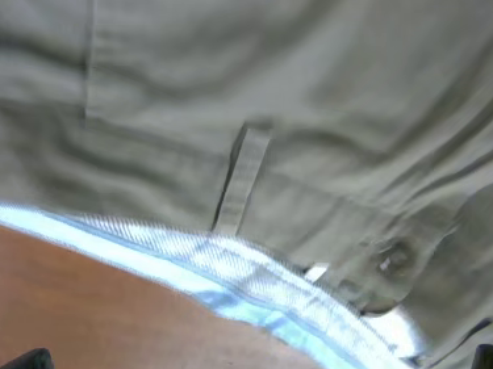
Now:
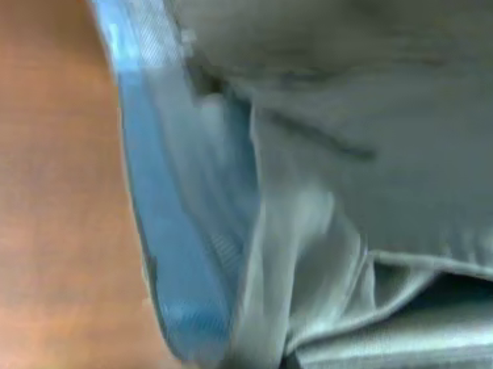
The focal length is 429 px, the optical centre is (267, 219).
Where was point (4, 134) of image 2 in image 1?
[163, 331]
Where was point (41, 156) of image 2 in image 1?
[186, 355]
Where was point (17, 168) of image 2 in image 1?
[158, 359]
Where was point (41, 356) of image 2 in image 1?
out of view
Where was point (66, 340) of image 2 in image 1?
out of view
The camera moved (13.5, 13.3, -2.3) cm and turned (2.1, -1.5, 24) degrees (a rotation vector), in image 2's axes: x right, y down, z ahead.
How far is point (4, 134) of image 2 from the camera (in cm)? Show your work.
In image 1: (163, 331)
Lens distortion: small
With the camera's turn undone = (163, 331) rotated by (-2.1, 1.5, -24) degrees = (231, 378)
Parallax in y = 378 − 134 = 244 px
Pixels from centre = 378 − 219 = 159 px
Depth = (focal length × move down − pixels from centre × move ahead) / parallax = (429 × 13.3 − 159 × (-2.3)) / 244 = (5705.7 − (-365.7)) / 244 = 6071.4 / 244 = 24.9 cm
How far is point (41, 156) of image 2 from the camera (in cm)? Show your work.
In image 1: (186, 355)
Lens distortion: small
With the camera's turn undone = (186, 355) rotated by (-2.1, 1.5, -24) degrees = (262, 391)
Parallax in y = 391 − 156 = 235 px
Pixels from centre = 391 − 219 = 172 px
Depth = (focal length × move down − pixels from centre × move ahead) / parallax = (429 × 13.3 − 172 × (-2.3)) / 235 = (5705.7 − (-395.6)) / 235 = 6101.3 / 235 = 26.0 cm
